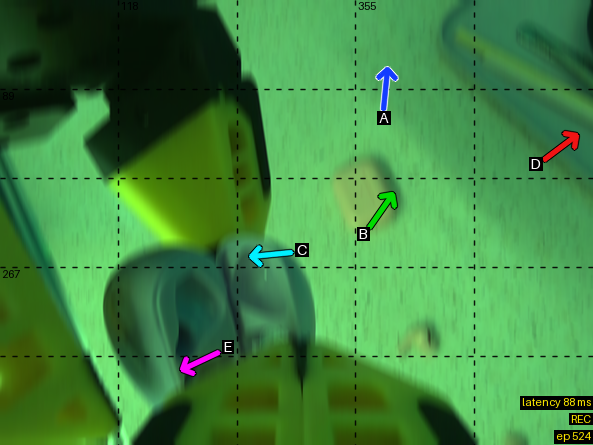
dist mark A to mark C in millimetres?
312
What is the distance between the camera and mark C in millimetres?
88
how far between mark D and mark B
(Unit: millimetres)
151
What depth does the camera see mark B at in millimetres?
302
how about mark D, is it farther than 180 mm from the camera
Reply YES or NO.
YES
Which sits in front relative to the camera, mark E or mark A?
mark E
